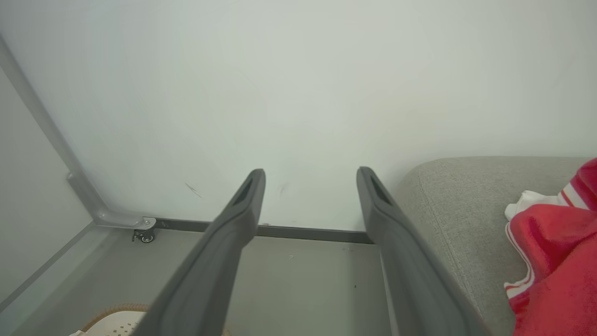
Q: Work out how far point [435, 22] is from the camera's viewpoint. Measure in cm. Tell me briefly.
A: That's 33.7cm.
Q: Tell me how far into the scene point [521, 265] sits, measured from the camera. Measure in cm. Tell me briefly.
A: I'd estimate 21.2cm.
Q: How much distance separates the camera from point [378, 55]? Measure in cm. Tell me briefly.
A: Somewhere near 37.7cm.
